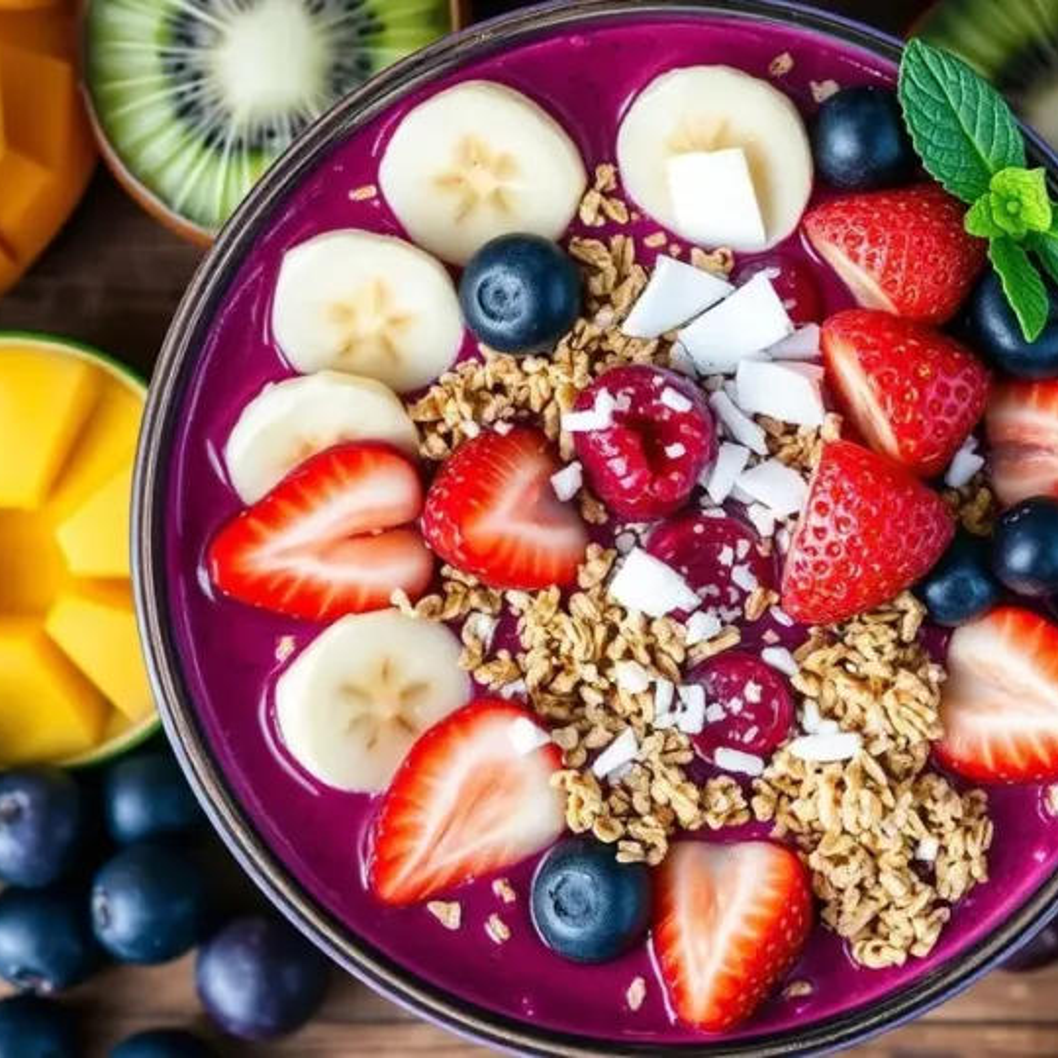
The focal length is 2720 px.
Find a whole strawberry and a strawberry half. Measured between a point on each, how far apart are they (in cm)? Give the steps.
Whole strawberry: at (900, 249), depth ≈ 39.4 cm
Strawberry half: at (326, 537), depth ≈ 39.7 cm
Difference across the image ≈ 9.3 cm
Depth difference = 39.7 − 39.4 = 0.3 cm
Distance = √(difference across the image² + depth difference²) = √(9.3² + 0.3²) = 9.3 cm
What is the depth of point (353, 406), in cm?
40.1
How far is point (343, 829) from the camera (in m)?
0.407
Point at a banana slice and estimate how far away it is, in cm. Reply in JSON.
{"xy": [480, 169], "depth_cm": 40.5}
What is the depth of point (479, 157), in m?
0.405
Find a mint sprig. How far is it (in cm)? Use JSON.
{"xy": [1027, 210], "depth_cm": 39.2}
